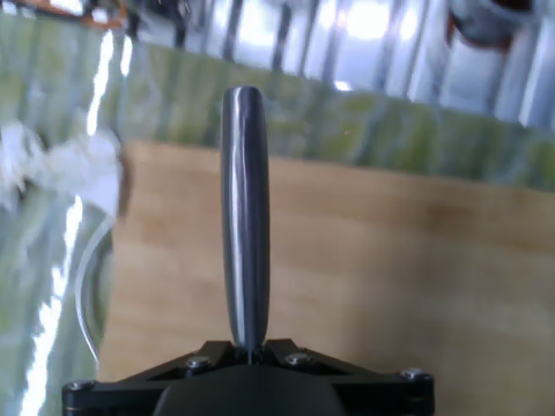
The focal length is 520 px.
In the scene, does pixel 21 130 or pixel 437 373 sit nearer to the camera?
pixel 437 373

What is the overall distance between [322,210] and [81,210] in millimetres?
196

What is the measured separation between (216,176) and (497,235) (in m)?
0.203

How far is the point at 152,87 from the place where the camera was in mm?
409

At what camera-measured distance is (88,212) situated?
42.0 centimetres

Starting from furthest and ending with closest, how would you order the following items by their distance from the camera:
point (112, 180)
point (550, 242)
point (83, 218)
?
1. point (83, 218)
2. point (112, 180)
3. point (550, 242)

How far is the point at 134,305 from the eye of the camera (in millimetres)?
401

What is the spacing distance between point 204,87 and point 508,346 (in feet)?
0.951

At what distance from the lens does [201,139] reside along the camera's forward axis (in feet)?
1.333

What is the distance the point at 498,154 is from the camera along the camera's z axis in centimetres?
38.1

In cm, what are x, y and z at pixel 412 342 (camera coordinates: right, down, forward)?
(9.6, 9.6, 37.8)

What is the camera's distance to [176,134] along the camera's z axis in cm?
40.9

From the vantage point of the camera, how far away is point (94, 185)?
405 mm

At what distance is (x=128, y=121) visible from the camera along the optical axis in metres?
0.412

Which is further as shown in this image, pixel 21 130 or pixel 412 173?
pixel 21 130

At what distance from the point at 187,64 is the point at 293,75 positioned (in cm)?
8.3

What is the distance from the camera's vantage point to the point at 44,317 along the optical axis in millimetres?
429

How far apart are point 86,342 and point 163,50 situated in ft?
0.802

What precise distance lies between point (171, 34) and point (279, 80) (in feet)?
0.305

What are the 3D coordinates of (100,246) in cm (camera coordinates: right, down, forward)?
(-14.4, 3.1, 42.0)

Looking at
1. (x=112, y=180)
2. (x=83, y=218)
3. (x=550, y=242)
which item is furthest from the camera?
(x=83, y=218)

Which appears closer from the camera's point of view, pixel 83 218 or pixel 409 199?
pixel 409 199

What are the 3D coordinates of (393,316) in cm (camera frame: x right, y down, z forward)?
(8.3, 7.7, 37.8)
